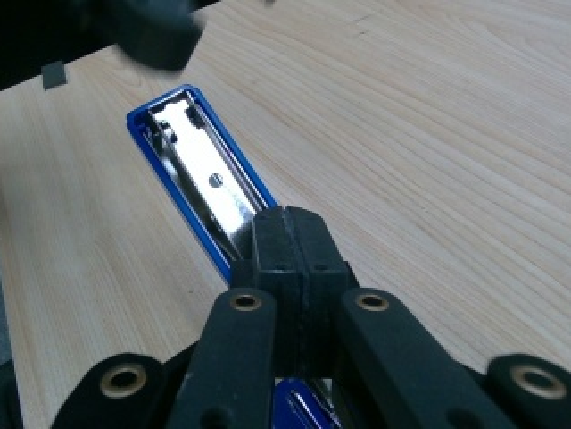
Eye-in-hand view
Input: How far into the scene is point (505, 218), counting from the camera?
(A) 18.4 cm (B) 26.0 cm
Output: A
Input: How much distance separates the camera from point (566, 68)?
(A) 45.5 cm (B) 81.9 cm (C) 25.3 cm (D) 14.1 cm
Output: C
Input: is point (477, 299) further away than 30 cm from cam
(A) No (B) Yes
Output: A
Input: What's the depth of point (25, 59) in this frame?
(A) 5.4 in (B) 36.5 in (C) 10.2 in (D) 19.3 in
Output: B
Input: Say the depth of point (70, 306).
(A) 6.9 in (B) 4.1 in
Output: A
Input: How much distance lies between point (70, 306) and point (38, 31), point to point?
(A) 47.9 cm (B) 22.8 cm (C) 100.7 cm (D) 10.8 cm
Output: C
